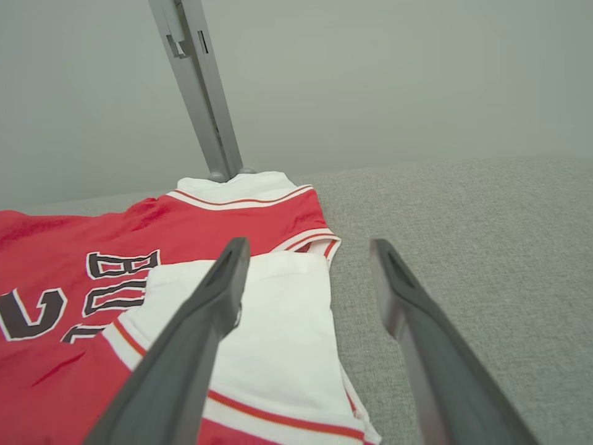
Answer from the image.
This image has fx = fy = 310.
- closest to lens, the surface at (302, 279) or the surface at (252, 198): the surface at (302, 279)
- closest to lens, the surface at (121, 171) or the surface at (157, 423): the surface at (157, 423)
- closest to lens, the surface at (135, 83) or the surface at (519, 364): the surface at (519, 364)
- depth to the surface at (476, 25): 50.0 centimeters
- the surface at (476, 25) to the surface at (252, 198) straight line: 50.5 centimeters
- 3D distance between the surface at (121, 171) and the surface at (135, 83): 19.9 centimeters
